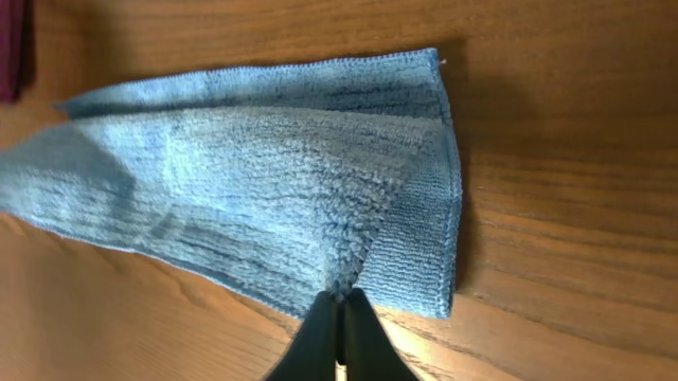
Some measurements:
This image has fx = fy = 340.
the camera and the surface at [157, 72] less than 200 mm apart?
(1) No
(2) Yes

(1)

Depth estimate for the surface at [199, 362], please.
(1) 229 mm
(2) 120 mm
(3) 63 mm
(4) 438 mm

(1)

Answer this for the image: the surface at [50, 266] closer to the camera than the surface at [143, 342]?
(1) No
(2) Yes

(1)

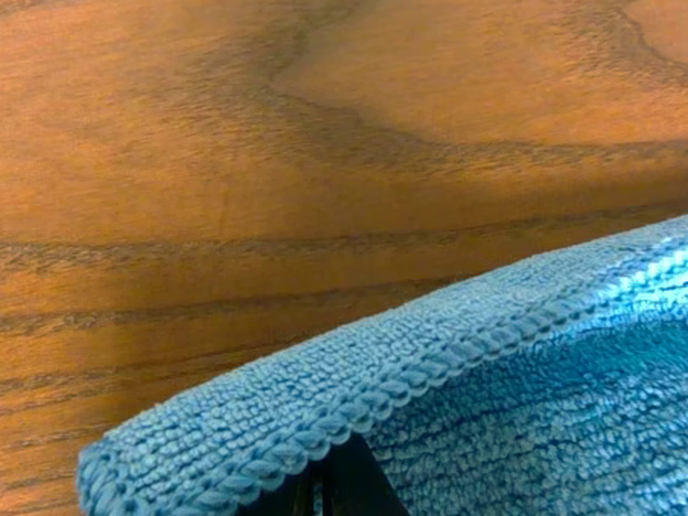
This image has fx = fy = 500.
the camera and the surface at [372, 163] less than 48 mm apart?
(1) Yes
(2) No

(2)

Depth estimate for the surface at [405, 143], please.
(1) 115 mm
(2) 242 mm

(1)

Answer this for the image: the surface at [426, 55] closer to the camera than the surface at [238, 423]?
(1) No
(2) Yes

(1)

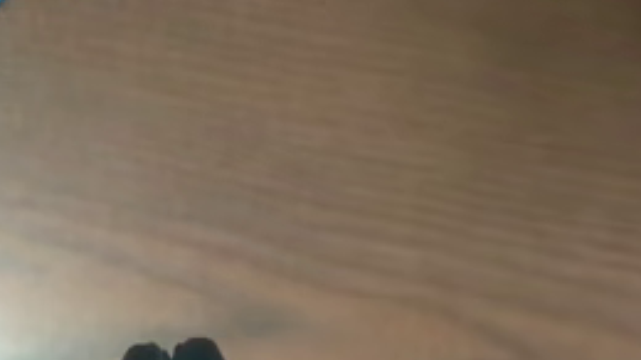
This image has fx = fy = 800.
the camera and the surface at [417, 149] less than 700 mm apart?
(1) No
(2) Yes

(2)

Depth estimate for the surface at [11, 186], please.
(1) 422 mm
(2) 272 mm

(2)

